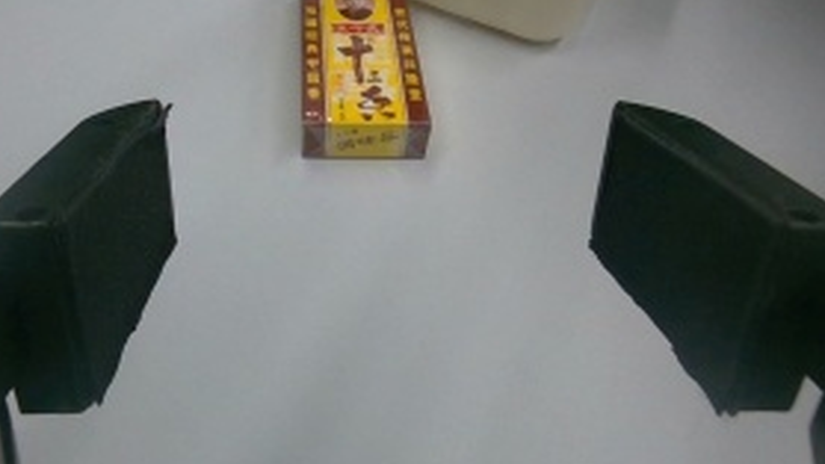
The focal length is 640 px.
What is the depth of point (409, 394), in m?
0.231
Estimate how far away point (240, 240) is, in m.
0.270
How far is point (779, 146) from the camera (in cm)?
32.7
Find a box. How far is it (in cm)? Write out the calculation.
Location: (365, 96)
Edges: (304, 67), (419, 65)
Size in the image = sqrt((419 - 304)**2 + (67 - 65)**2) = 115 px
Actual size ~ 5.7 cm
Distance = focal length * actual size / size in the image = 640 * 5.7 / 115 = 31.7 cm
